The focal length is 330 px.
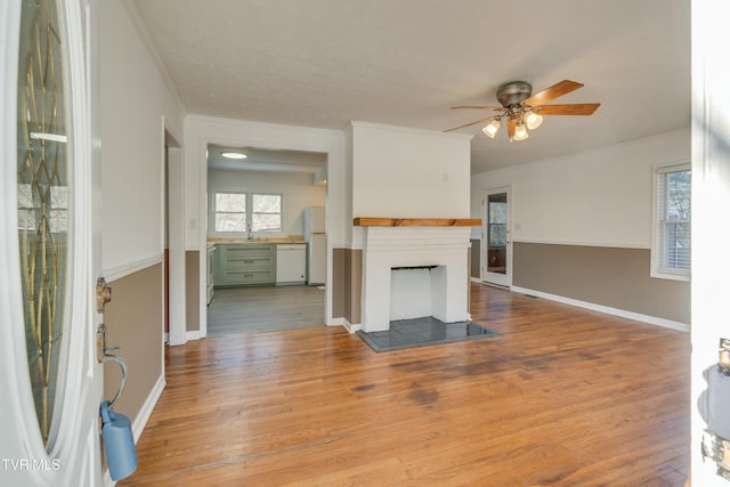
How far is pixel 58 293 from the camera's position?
72cm

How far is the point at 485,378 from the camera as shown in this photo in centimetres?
270

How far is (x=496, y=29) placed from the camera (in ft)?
6.55

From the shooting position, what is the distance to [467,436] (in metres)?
1.94

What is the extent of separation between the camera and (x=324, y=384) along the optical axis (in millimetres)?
2574

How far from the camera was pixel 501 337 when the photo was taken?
12.2ft

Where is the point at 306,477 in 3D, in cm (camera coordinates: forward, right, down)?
(162, -28, 113)

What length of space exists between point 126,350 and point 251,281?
192 inches

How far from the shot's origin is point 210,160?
19.7 feet

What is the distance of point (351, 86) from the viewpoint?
9.17 ft

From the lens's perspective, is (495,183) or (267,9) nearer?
(267,9)

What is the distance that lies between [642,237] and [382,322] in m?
3.62

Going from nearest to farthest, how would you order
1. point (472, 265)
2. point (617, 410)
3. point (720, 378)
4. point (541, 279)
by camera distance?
point (720, 378)
point (617, 410)
point (541, 279)
point (472, 265)

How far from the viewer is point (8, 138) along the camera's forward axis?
50cm

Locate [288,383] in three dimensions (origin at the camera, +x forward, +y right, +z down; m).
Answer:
(2.59, -0.60, 1.09)

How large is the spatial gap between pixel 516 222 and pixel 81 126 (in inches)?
257

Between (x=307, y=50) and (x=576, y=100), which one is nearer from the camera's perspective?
(x=307, y=50)

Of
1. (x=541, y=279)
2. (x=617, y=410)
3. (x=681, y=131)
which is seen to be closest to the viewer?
(x=617, y=410)

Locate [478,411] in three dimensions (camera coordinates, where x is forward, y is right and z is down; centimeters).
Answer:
(221, 75, 111)

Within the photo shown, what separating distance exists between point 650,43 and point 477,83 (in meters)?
1.08

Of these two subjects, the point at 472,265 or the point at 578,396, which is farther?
the point at 472,265

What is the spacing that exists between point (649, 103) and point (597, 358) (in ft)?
8.00

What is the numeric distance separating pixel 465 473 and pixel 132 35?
2939mm
